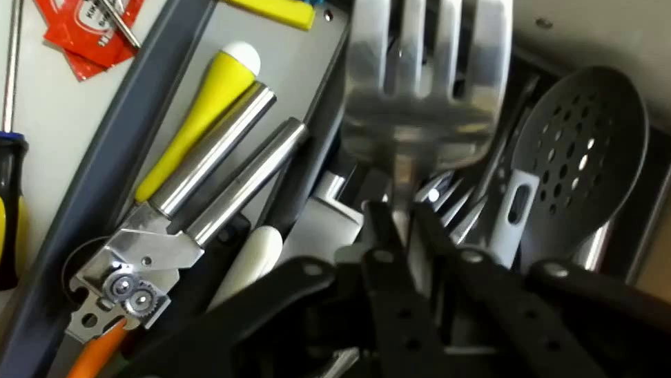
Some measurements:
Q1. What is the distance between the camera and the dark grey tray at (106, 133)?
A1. 0.273 metres

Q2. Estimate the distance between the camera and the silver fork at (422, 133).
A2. 0.151 metres

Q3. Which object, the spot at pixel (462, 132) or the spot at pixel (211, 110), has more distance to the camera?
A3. the spot at pixel (211, 110)

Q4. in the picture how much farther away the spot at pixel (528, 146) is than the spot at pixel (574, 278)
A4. 0.209 metres

